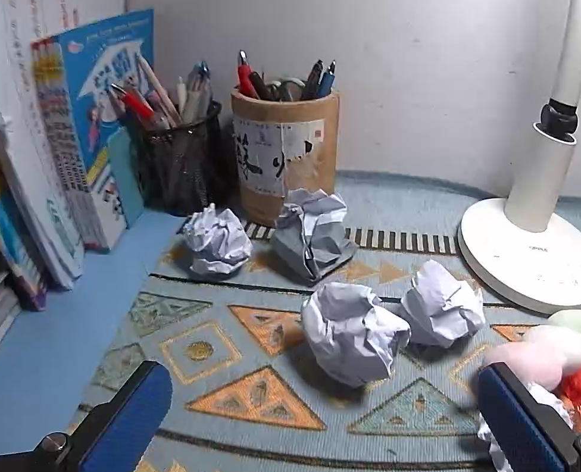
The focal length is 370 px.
Measured from the camera, the brown pen holder @ (x=287, y=153) is 29 centimeters away.
Looking through the camera, pixel (x=577, y=9) is about 18 centimeters away.
In the depth comparison of pixel (x=310, y=178) and pixel (x=316, y=318), the closer one is pixel (x=316, y=318).
distance from the brown pen holder @ (x=287, y=153) to pixel (x=126, y=80) is roughly 17 centimeters
